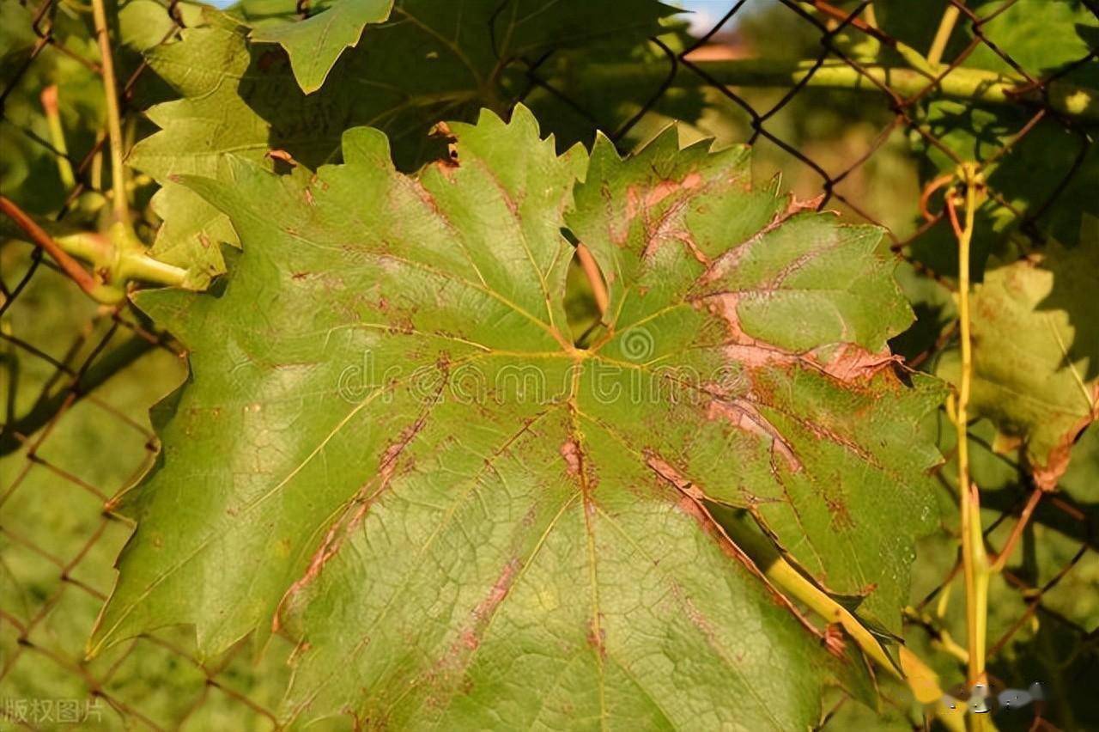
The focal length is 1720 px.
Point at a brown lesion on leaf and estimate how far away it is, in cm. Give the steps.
Location: (357, 506)
Edges: (271, 631), (446, 356)
Size in the image = √((446 − 271)² + (631 − 356)²) = 326 px
Physical size ≈ 5.2 cm
Depth = focal length × physical size / size in the image = 1720 × 5.2 / 326 = 27.4 cm
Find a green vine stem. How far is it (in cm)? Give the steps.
Location: (57, 135)
Edges: (46, 87), (69, 188)
Size in the image = √((69 − 46)² + (188 − 87)²) = 104 px
Physical size ≈ 2.4 cm
Depth = focal length × physical size / size in the image = 1720 × 2.4 / 104 = 39.7 cm
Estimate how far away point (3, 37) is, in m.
0.395
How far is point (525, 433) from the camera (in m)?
0.282
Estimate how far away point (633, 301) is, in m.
0.291
